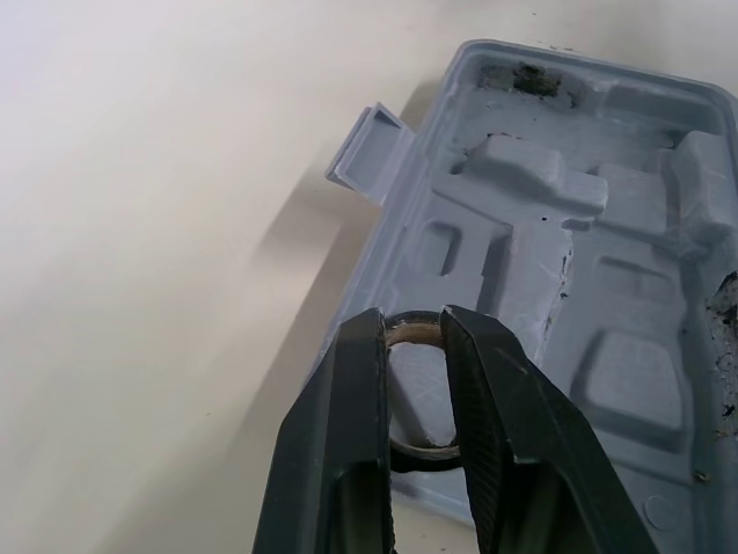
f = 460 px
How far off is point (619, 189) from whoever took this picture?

6.4 inches.

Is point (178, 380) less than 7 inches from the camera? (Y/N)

Y.

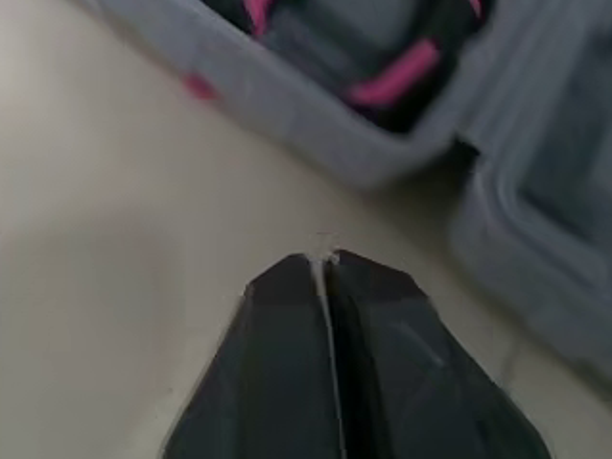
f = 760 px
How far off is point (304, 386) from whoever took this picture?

2.6 inches.

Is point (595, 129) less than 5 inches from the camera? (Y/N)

N.

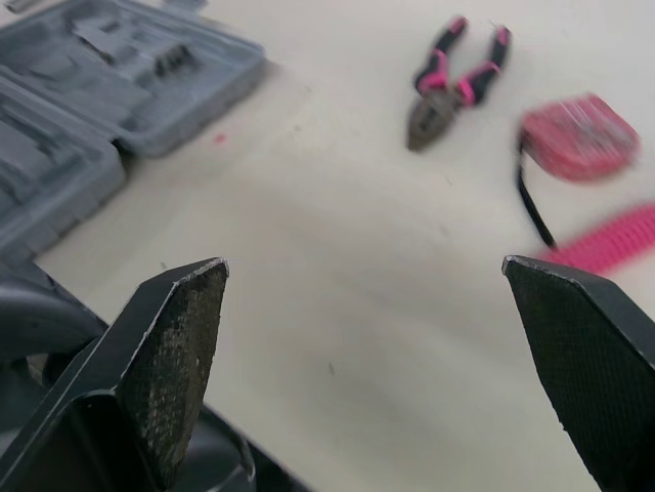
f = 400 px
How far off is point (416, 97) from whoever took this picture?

11.0 inches.

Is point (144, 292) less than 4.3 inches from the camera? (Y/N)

Y.

